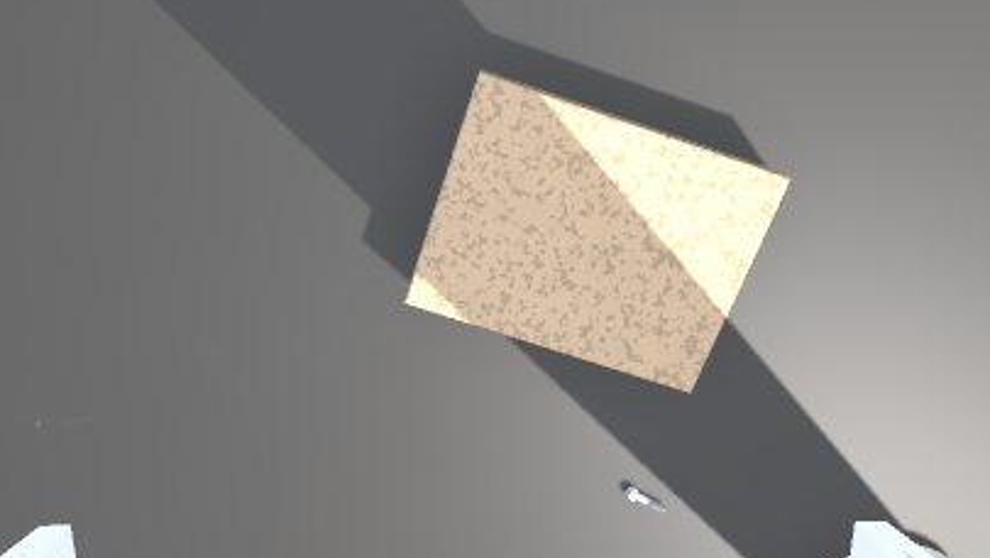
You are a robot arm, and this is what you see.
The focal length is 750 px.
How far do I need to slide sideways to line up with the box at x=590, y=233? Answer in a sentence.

The off-center distance of the box from the gripper centerline is 5.8 centimetres to the right.

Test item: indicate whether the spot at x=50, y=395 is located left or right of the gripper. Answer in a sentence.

In this image, the spot at x=50, y=395 sits on the gripper's left.

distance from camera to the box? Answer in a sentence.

In camera coordinates, the box has a depth of 34.2 centimetres.

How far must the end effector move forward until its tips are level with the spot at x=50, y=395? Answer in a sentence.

The forward distance from the fingertips along the gripper's pointing direction to the spot at x=50, y=395 is 28.3 centimetres.

